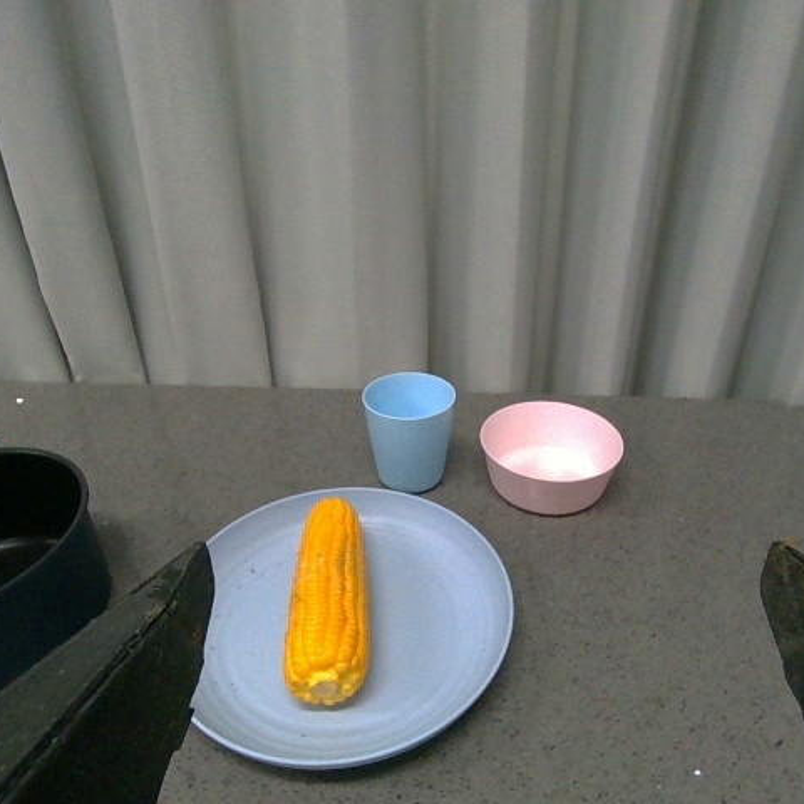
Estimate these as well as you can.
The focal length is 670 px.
### width of the corn?
Around 2 inches.

### Depth of the corn from the viewer?
Around 15 inches.

